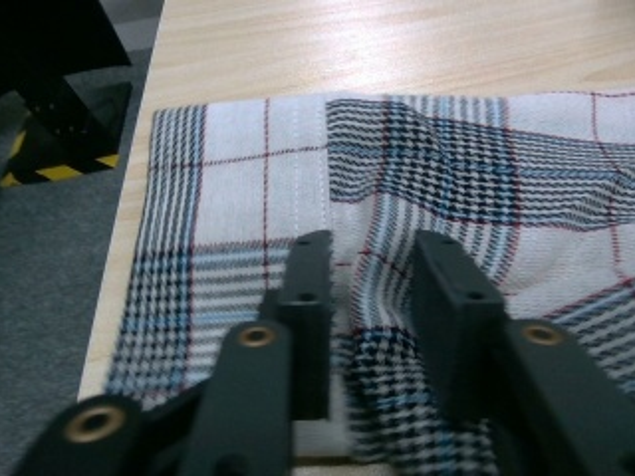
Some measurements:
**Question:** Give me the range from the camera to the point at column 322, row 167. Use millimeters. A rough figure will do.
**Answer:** about 118 mm

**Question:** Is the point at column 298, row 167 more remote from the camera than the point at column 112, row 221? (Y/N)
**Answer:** N

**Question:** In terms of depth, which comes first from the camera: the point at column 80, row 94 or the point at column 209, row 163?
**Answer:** the point at column 209, row 163

